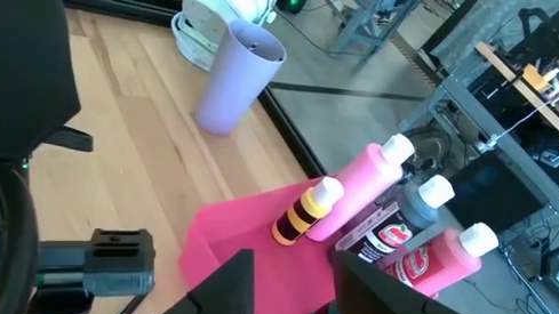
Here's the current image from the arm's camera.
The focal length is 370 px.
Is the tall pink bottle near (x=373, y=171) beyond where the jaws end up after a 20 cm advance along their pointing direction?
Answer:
yes
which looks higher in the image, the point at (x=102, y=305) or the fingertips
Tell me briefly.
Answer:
The fingertips are higher in the image.
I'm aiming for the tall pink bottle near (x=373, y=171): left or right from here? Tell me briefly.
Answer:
I'd say right.
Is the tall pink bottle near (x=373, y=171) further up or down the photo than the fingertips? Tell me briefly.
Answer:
The tall pink bottle near (x=373, y=171) is further up in the photo.
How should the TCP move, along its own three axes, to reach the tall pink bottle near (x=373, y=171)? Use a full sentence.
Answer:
Move 10.4 cm to the right, 5.1 cm down and 28.2 cm forward.
